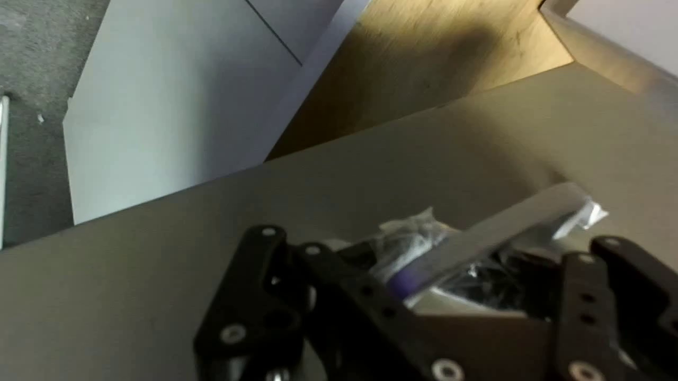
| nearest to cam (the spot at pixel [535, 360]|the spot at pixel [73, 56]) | the spot at pixel [535, 360] |
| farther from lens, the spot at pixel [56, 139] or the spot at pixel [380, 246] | the spot at pixel [56, 139] |
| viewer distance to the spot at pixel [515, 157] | 208mm |
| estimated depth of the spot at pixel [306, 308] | 100mm |
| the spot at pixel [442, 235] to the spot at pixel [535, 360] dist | 68mm |
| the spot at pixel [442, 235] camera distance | 144mm |
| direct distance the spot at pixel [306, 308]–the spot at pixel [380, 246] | 40mm |
